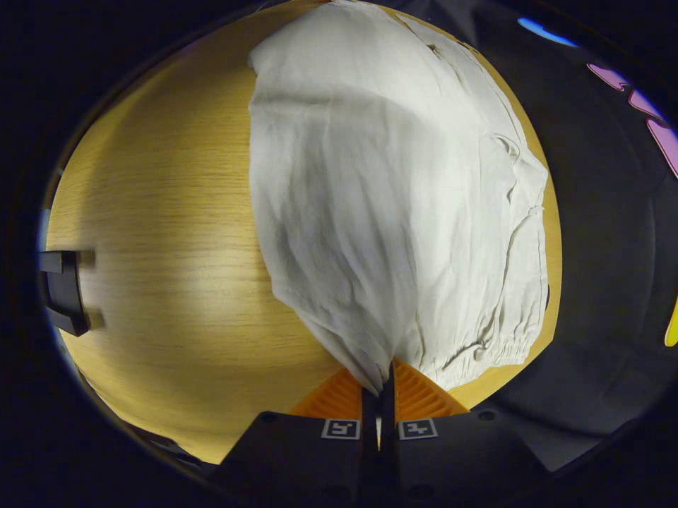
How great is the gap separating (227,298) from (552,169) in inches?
25.61

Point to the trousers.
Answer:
[388, 212]

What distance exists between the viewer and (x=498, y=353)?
187 millimetres

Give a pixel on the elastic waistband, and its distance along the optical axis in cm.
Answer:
(494, 346), 17.8 cm

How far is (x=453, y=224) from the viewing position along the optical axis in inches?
6.17

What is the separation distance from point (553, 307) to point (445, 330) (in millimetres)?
391

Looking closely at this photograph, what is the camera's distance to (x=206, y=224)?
103mm

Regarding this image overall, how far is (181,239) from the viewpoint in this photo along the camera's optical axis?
0.097 metres

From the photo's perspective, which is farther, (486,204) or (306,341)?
(486,204)

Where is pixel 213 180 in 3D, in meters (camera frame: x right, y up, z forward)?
(-0.069, 0.044, 0.103)

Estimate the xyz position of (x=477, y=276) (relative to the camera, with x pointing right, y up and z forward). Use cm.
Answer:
(11.8, -2.2, 16.7)

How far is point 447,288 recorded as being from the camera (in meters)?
0.153

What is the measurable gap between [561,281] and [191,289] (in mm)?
609

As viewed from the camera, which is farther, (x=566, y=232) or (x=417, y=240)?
(x=566, y=232)

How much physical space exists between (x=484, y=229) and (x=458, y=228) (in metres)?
0.039

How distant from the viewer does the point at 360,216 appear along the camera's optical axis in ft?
0.419

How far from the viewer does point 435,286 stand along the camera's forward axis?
149 millimetres

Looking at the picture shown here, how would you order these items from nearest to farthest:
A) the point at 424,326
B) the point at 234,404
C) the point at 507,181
the point at 234,404 → the point at 424,326 → the point at 507,181

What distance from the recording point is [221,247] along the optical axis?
4.18 inches
